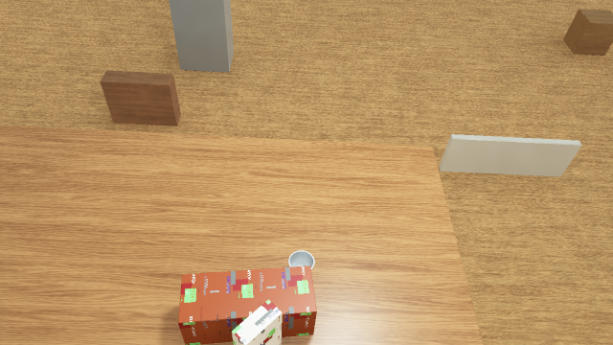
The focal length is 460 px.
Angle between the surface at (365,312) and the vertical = 90 degrees
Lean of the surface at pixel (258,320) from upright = 90 degrees
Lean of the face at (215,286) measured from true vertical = 90 degrees
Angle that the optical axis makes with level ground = 46 degrees
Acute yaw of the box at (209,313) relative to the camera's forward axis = 80 degrees
